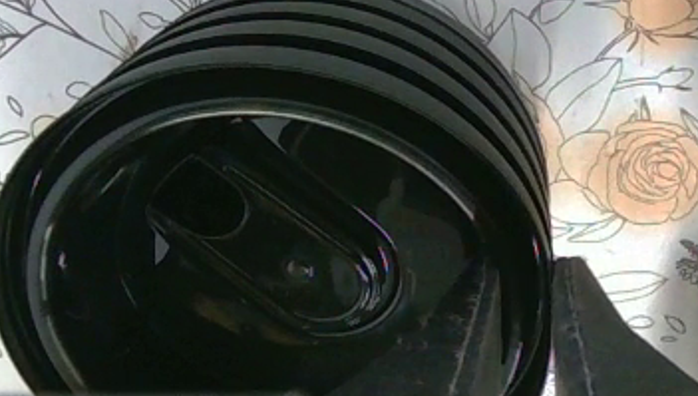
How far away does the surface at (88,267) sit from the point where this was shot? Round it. 16 cm
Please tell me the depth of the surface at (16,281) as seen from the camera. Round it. 15 cm
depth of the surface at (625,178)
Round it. 19 cm
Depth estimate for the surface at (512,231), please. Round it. 14 cm
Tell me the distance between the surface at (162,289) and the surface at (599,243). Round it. 10 cm
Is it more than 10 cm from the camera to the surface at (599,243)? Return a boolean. True
